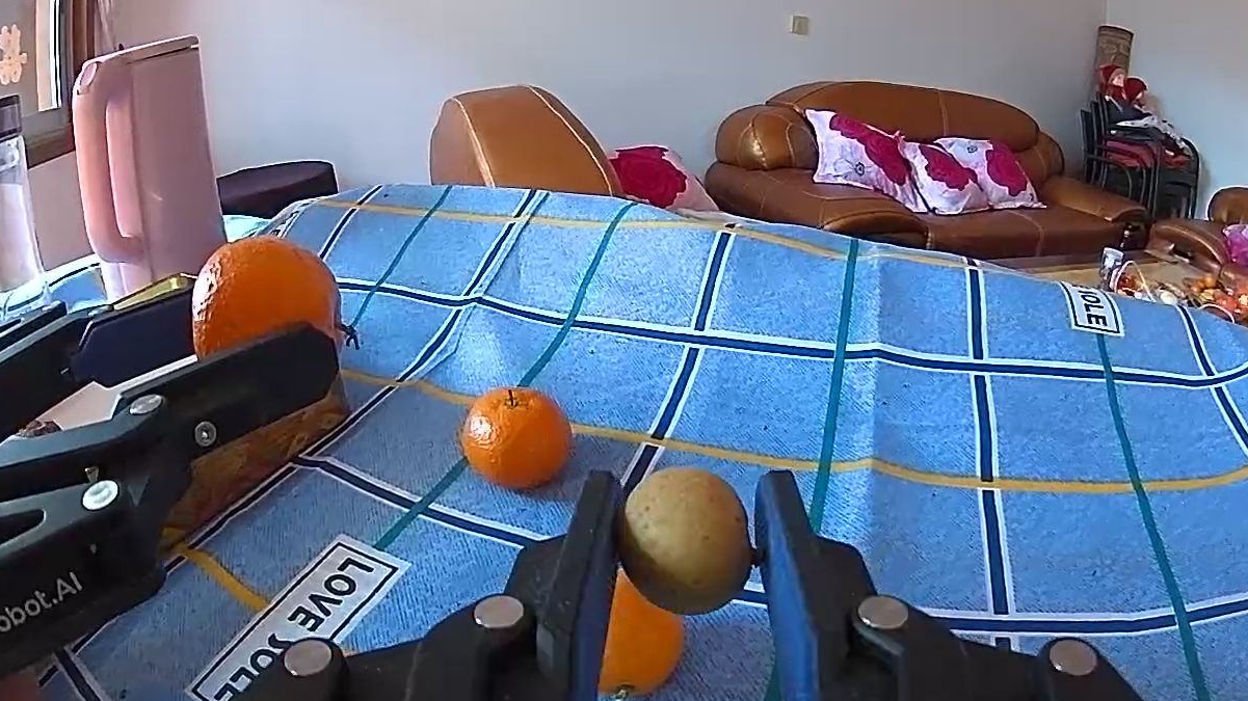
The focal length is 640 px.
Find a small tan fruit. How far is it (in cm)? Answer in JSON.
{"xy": [684, 545], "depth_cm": 10.1}
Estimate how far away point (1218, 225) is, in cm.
242.3
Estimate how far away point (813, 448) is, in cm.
28.5
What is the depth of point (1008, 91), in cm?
322.5
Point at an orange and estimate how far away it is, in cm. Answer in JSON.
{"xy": [516, 433], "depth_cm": 25.0}
